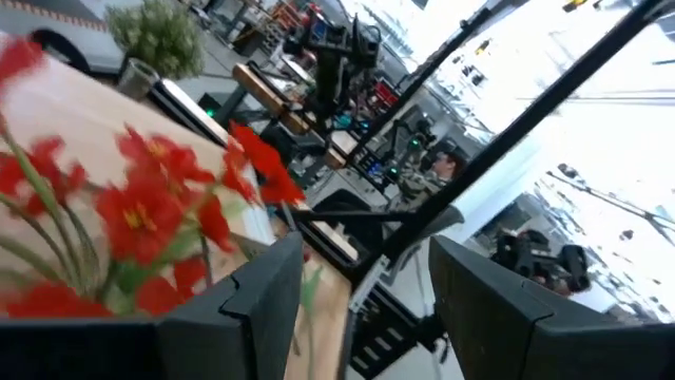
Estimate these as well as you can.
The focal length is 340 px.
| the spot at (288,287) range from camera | 9 cm. |
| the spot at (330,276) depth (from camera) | 81 cm. |
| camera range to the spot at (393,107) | 190 cm. |
